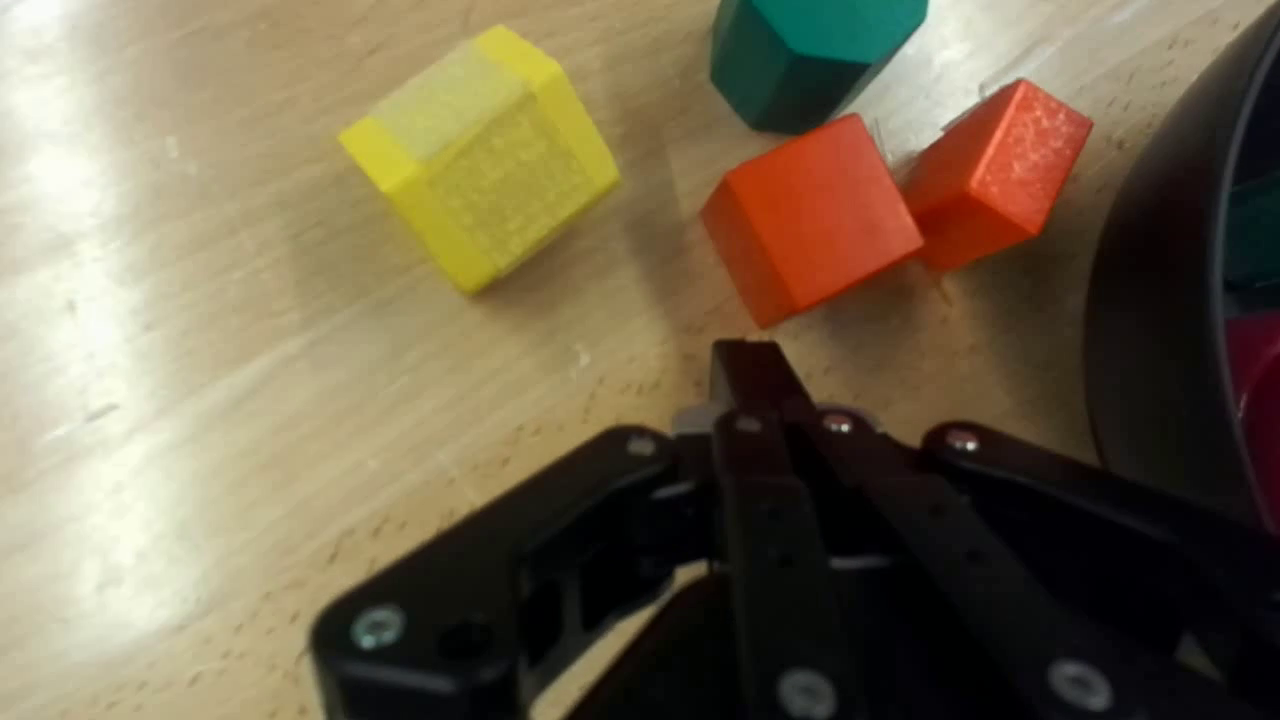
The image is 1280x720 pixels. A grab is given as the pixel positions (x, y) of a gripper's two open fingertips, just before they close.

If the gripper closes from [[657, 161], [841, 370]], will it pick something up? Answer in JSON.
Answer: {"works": true}

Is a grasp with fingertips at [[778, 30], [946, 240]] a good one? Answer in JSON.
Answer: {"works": false, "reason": "slips"}

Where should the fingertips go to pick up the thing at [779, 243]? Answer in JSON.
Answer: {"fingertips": [[648, 136], [899, 369]]}

